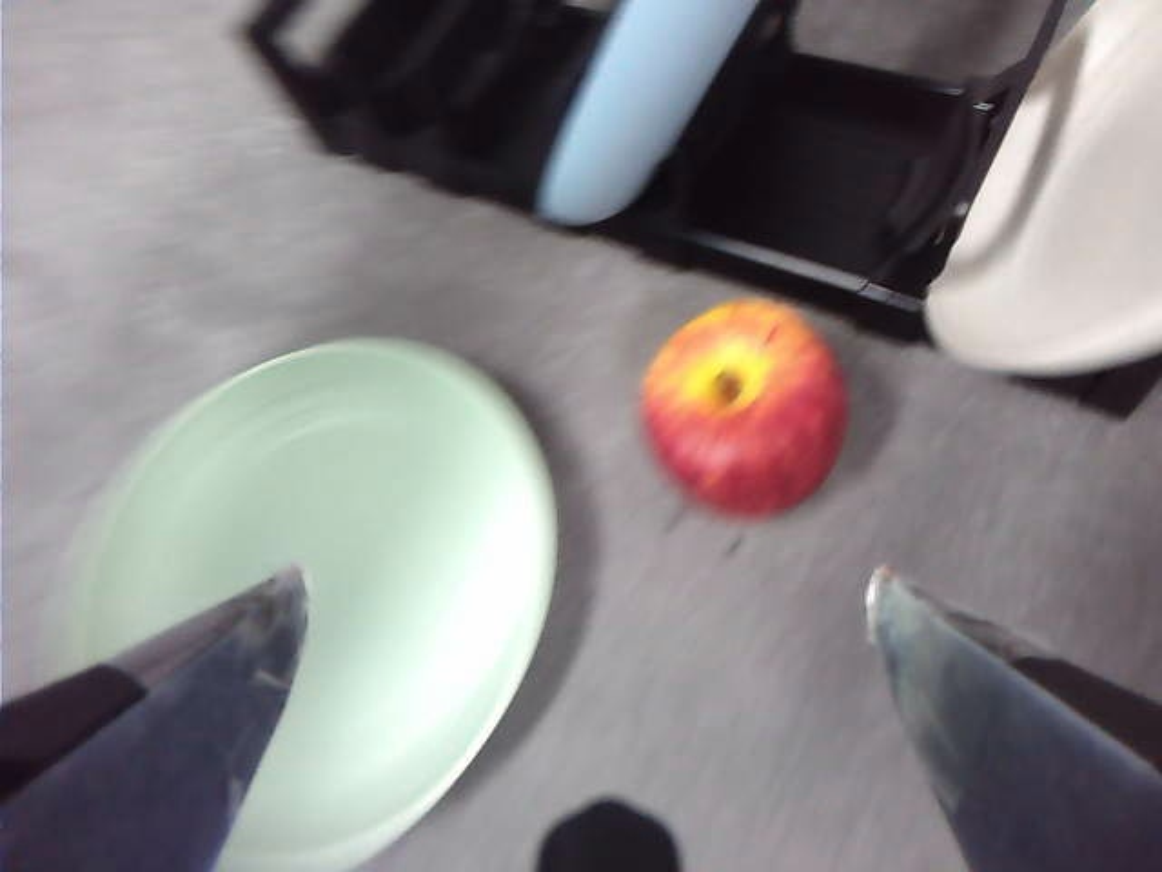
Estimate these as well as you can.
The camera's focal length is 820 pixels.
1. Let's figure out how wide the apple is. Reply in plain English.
From the image, the width of the apple is estimated at 6.6 cm.
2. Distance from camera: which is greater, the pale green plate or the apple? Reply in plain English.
For the pale green plate versus the apple, the deeper object is the pale green plate.
